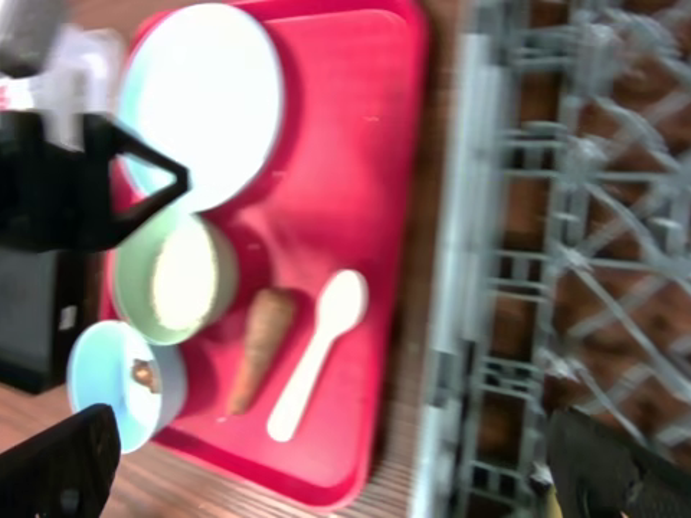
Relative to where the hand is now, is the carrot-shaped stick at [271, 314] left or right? left
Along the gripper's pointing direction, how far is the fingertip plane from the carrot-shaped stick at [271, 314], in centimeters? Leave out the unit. 24.0
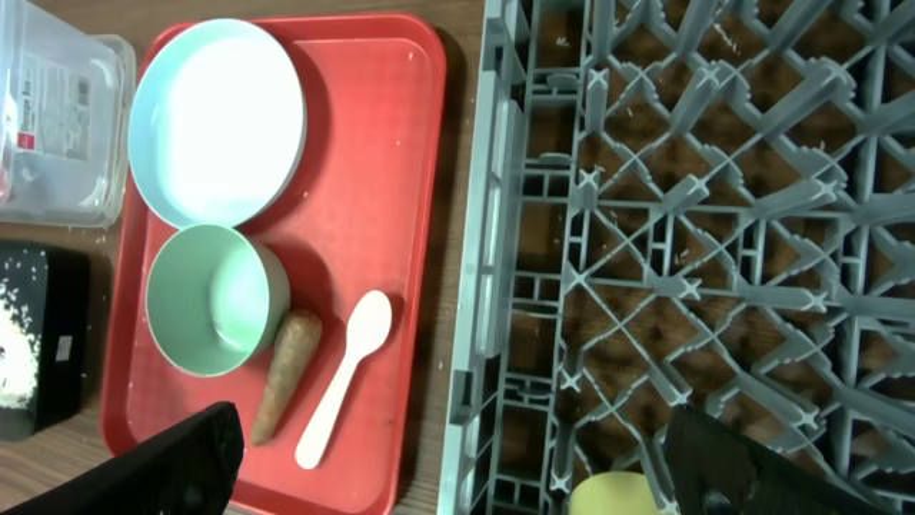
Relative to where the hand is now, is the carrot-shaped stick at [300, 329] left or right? left
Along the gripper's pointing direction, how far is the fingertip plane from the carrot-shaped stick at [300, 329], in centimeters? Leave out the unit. 22.3
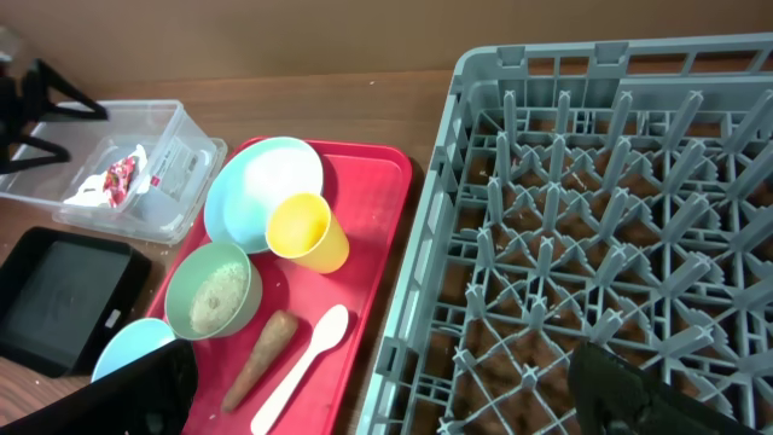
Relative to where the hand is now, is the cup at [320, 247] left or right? left
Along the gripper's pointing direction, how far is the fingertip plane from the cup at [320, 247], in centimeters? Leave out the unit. 28.1
